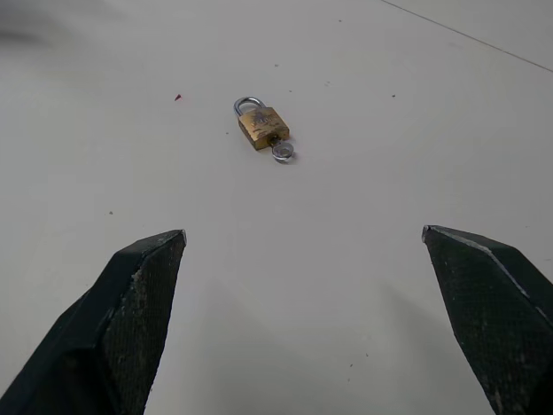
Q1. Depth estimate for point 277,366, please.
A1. 11.7 centimeters

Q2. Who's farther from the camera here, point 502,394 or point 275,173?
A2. point 275,173

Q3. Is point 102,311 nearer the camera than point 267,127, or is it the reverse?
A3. point 102,311

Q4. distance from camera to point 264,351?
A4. 11.9 centimeters

